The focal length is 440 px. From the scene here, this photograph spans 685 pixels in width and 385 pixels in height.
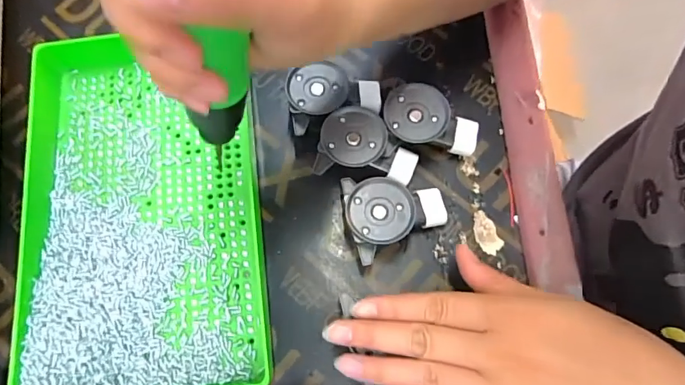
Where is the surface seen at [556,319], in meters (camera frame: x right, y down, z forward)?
(0.106, 0.064, 0.223)

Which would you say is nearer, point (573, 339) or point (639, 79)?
point (573, 339)

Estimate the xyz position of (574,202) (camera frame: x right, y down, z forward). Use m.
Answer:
(0.182, 0.010, 0.362)

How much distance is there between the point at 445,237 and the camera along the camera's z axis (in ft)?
0.985

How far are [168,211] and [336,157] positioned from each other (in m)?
0.118

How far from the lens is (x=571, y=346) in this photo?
0.704ft

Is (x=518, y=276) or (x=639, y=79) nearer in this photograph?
(x=518, y=276)

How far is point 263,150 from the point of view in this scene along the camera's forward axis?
1.059 ft

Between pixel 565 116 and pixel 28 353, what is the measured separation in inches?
43.65

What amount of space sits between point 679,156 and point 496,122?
119 mm

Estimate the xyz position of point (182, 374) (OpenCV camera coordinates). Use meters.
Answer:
(-0.096, 0.109, 0.248)

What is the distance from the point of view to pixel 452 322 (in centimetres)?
23.5

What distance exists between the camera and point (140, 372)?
9.69 inches

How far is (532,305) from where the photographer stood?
229 millimetres

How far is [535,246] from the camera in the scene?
11.51 inches

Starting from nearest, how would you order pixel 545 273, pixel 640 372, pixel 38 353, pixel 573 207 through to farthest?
pixel 640 372 < pixel 38 353 < pixel 545 273 < pixel 573 207

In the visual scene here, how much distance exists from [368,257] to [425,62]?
0.162m

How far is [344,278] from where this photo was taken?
0.289 metres

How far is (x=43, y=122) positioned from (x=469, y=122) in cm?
30.2

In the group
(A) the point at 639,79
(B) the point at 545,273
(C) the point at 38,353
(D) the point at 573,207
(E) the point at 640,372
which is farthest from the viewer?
(A) the point at 639,79

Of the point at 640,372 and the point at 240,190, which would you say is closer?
the point at 640,372

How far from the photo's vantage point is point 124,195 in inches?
11.37
